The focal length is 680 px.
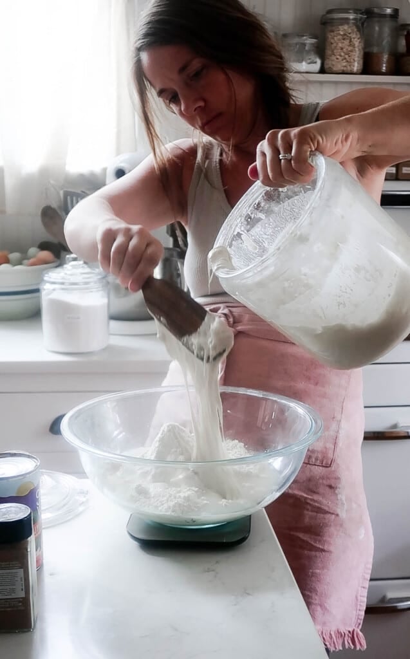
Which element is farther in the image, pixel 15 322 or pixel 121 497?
pixel 15 322

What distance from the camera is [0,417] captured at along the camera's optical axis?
150 centimetres

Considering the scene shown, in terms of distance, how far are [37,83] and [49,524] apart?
1482 mm

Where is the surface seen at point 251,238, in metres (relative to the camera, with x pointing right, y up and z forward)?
(0.07, 0.13, 0.95)

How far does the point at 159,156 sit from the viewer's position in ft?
4.09

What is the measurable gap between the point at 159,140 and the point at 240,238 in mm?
398

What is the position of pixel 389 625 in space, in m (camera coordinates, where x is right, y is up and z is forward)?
(0.48, -0.76, 1.74)

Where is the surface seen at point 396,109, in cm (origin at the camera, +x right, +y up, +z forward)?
(25, 29, 88)

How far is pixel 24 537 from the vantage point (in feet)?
1.93

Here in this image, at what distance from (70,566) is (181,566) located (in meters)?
0.12

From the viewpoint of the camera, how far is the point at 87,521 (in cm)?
81

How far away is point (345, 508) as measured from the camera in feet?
3.51

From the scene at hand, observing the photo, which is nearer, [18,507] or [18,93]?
[18,507]

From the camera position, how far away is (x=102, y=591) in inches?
26.3

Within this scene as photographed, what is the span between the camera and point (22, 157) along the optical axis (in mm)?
1935

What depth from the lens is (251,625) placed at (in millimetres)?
614

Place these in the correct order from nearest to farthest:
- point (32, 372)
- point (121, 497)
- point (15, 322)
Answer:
point (121, 497) < point (32, 372) < point (15, 322)

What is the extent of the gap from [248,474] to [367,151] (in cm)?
45

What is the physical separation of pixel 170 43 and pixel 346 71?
90cm

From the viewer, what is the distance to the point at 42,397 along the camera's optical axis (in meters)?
1.50

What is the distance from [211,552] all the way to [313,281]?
32 centimetres

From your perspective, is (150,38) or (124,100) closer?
(150,38)

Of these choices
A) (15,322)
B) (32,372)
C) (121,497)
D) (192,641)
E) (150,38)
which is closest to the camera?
(192,641)
